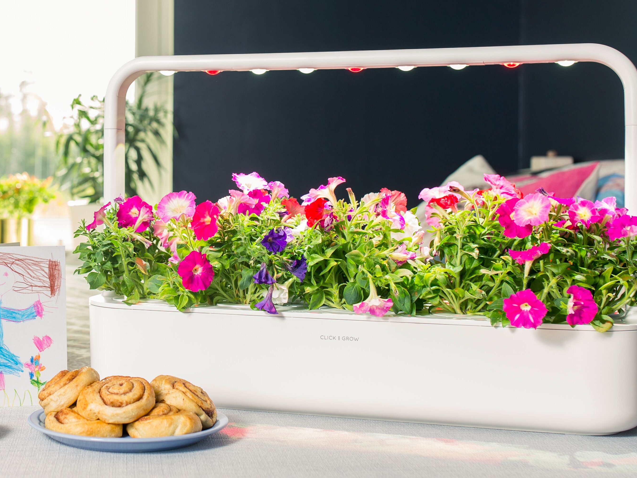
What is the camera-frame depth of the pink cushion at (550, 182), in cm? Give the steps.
Edge pixels: (516, 186), (597, 169)
Physical size parallel to the image plane ~ 20.7 cm
Apparent size = sqrt((597 - 516)**2 + (186 - 169)**2) = 83 px
Focal length ~ 1660 px
Distance from the camera = focal length * physical size / apparent size = 1660 * 20.7 / 83 = 414.0 cm
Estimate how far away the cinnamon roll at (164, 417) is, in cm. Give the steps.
Edge pixels: (126, 426), (200, 419)
Physical size parallel to the image plane ~ 7.6 cm
Apparent size = sqrt((200 - 126)**2 + (426 - 419)**2) = 74 px
Distance from the camera = focal length * physical size / apparent size = 1660 * 7.6 / 74 = 170.5 cm
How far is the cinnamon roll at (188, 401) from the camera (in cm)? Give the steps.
Edge pixels: (149, 381), (216, 420)
Physical size parallel to the image plane ~ 8.1 cm
Apparent size = sqrt((216 - 149)**2 + (420 - 381)**2) = 78 px
Distance from the camera = focal length * physical size / apparent size = 1660 * 8.1 / 78 = 172.4 cm
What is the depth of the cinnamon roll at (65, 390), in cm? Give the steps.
Edge pixels: (44, 411), (91, 367)
Physical size parallel to the image plane ~ 6.8 cm
Apparent size = sqrt((91 - 44)**2 + (411 - 367)**2) = 64 px
Distance from the camera = focal length * physical size / apparent size = 1660 * 6.8 / 64 = 176.4 cm
